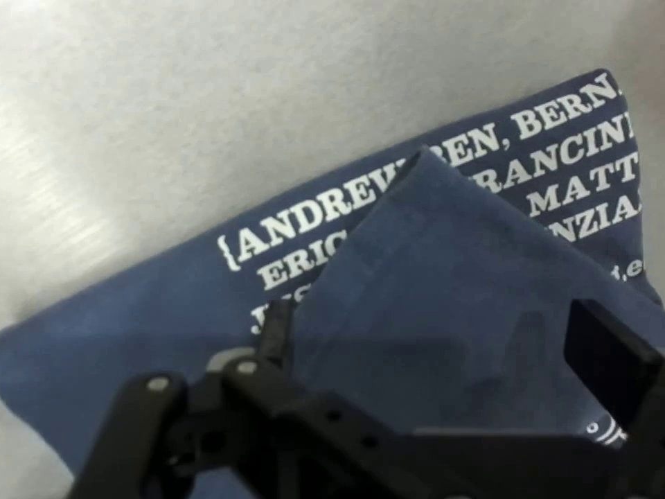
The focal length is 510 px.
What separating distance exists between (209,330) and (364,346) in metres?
0.055

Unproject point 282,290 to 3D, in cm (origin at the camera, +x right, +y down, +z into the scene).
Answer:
(-1.8, 1.4, 17.9)

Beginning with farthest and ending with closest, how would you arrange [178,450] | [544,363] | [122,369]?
[544,363] → [122,369] → [178,450]

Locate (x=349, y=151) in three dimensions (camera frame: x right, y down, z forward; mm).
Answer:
(6, -36, 188)

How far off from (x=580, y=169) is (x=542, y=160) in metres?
0.016

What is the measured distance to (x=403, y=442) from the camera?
86 mm

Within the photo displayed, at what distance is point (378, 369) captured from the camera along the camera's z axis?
0.612ft

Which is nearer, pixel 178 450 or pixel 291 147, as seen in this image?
pixel 178 450

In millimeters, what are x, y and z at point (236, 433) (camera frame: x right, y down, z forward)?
(-22, 42, 115)

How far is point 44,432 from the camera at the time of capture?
0.551ft

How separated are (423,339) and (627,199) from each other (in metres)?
0.095

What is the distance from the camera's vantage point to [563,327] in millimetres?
190

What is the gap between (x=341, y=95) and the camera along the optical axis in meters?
0.182

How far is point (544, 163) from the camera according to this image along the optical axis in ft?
0.604

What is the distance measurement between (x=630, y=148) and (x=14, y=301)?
0.228 meters

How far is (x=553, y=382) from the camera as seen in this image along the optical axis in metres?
0.194

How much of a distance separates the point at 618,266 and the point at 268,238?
14.1cm

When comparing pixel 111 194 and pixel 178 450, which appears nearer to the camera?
pixel 178 450

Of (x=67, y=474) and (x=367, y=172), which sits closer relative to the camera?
(x=367, y=172)

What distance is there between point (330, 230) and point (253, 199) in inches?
1.24

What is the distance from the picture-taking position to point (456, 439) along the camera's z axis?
95mm

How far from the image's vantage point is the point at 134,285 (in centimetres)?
17.0

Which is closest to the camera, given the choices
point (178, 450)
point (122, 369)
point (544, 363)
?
point (178, 450)
